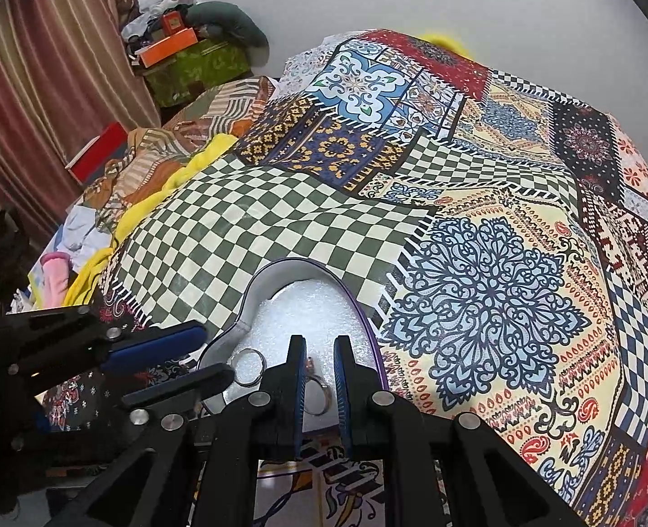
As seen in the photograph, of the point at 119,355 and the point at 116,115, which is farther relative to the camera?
the point at 116,115

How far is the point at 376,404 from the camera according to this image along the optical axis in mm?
74

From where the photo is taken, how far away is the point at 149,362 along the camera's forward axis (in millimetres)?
109

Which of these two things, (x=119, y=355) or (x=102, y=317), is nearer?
(x=119, y=355)

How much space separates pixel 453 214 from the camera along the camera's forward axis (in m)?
0.194

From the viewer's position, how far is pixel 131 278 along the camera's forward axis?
222mm

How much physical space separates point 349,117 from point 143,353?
1.112 feet

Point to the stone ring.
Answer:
(317, 395)

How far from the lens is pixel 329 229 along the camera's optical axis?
205mm

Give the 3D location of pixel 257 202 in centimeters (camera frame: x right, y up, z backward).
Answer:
(-5.6, 5.2, -23.0)

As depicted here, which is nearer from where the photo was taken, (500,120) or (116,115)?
(500,120)

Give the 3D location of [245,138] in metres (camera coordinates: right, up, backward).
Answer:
(-0.113, 0.182, -0.367)

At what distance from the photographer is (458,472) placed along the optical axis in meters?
0.052

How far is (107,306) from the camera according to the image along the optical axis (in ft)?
0.715

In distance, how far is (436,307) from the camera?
15.3cm

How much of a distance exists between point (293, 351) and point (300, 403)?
0.027 m

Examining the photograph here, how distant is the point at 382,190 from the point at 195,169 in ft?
0.990

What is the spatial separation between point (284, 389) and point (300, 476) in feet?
0.241
